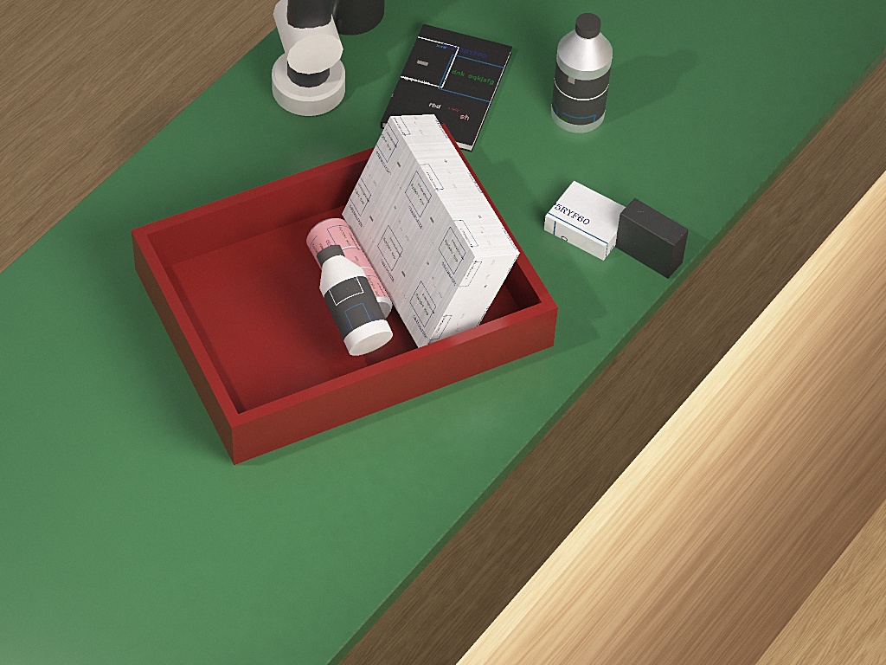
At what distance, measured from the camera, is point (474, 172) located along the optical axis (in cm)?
293.7

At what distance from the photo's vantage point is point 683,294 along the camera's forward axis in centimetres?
395.7

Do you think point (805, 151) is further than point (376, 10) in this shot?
Yes

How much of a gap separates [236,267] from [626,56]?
591mm

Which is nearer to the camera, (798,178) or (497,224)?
(497,224)

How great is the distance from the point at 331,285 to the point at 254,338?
0.427 feet

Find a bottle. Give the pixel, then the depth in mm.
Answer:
[581, 76], 2994 mm

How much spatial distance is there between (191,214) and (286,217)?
0.13m

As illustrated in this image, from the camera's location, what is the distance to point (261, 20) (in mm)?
4273

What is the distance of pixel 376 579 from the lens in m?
2.69

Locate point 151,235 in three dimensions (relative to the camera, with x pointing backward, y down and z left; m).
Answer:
(-2.871, -0.112, 0.336)

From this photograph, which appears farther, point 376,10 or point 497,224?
point 376,10

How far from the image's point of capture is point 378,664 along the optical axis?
355.1 centimetres

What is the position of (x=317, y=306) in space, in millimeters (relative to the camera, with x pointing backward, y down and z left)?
(-2903, -30, 146)

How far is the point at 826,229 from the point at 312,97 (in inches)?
50.01

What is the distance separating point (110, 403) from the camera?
9.243 feet

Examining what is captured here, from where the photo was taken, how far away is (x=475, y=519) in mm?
3698

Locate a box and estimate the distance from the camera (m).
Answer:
(585, 220), 2.960 m

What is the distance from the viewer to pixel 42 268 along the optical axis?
292.6 cm
